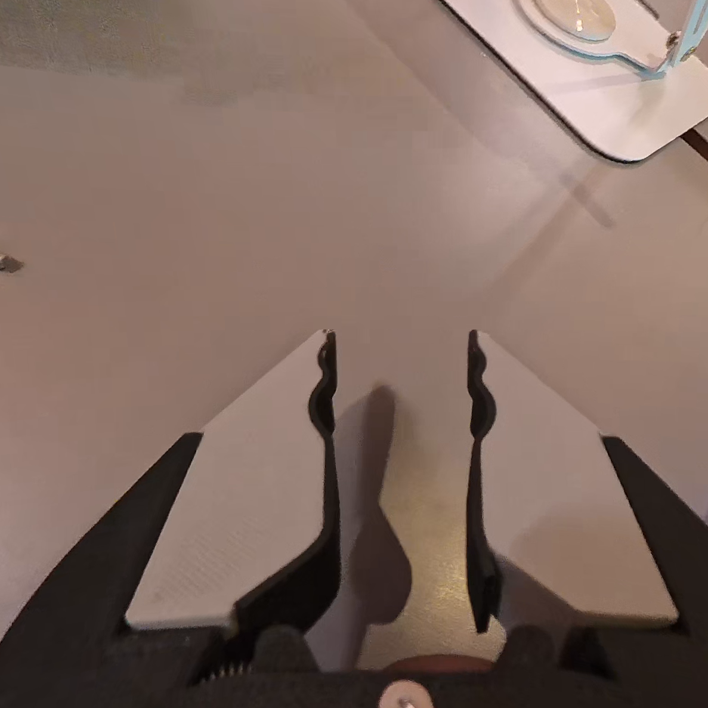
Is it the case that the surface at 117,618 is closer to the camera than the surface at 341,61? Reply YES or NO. YES
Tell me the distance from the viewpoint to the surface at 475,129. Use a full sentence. By my estimate, the surface at 475,129 is 0.266m from the camera.
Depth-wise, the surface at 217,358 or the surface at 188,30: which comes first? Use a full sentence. For the surface at 217,358 versus the surface at 188,30, closer to the camera is the surface at 217,358.
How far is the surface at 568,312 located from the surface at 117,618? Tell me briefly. Straight-line distance, the surface at 568,312 to the surface at 117,618: 0.214m.
